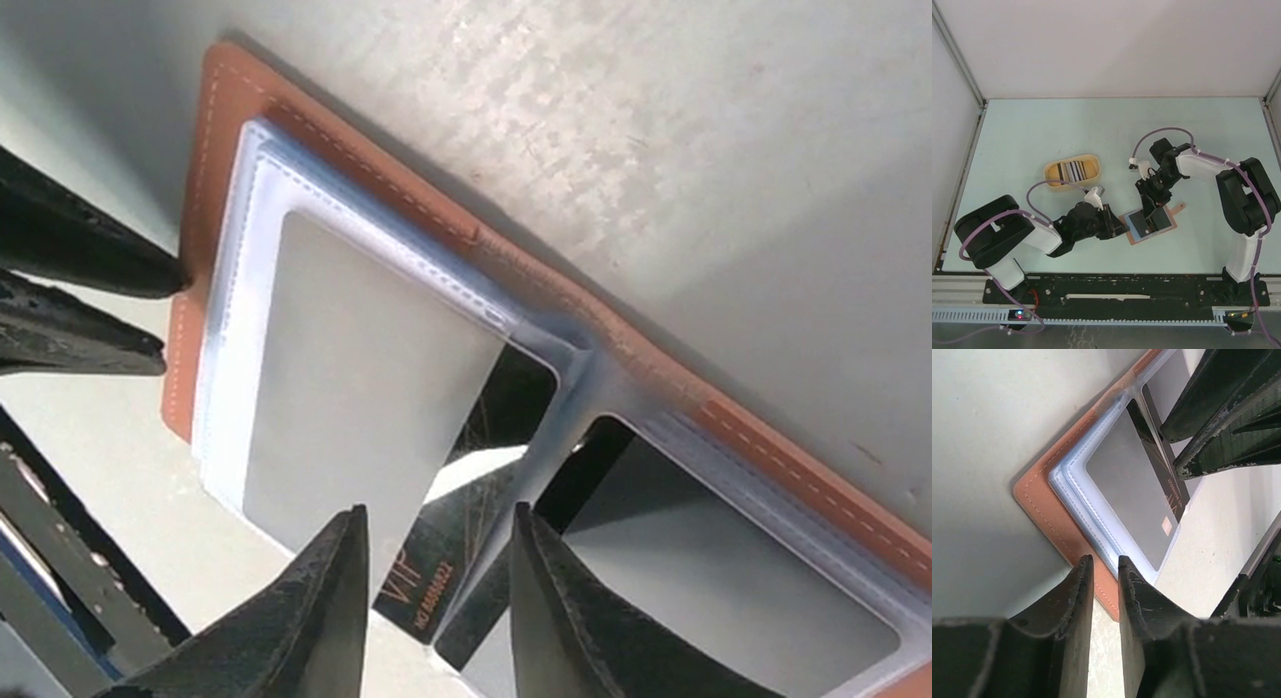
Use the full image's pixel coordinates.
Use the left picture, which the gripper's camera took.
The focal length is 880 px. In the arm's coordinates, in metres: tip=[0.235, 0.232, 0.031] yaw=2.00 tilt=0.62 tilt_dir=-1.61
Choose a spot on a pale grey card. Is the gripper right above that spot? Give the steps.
Pale grey card: at (352, 387)
Spot straight below the gripper: (473, 490)
Gap right in the picture ~ -0.026 m
Gap up in the picture ~ 0.012 m
Picture right, in the arm's axes = (cos(yaw), sin(yaw)) = (cos(2.00), sin(2.00)) = (-0.416, 0.909)
Picture up, in the arm's axes = (-sin(yaw), cos(yaw)) = (-0.909, -0.416)
Move = gap right * picture right + gap up * picture up = -0.026 * (-0.416, 0.909) + 0.012 * (-0.909, -0.416) = (0.000, -0.029) m
Target = tip + move = (0.235, 0.232) + (0.000, -0.029) = (0.235, 0.203) m
Length of the move = sqrt(0.000**2 + (-0.029)**2) = 0.029 m
Lined up (within 0.02 m)? 0.029 >= 0.02, so no
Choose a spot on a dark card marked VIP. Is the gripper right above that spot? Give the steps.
Dark card marked VIP: at (471, 551)
Spot straight below the gripper: (473, 490)
Gap right in the picture ~ 0.000 m
Gap up in the picture ~ -0.014 m
Picture right, in the arm's axes = (cos(yaw), sin(yaw)) = (cos(2.00), sin(2.00)) = (-0.416, 0.909)
Picture up, in the arm's axes = (-sin(yaw), cos(yaw)) = (-0.909, -0.416)
Move = gap right * picture right + gap up * picture up = 0.000 * (-0.416, 0.909) + (-0.014) * (-0.909, -0.416) = (0.013, 0.006) m
Target = tip + move = (0.235, 0.232) + (0.013, 0.006) = (0.248, 0.238) m
Length of the move = sqrt(0.013**2 + 0.006**2) = 0.014 m
Lined up (within 0.02 m)? 0.014 < 0.02, so yes
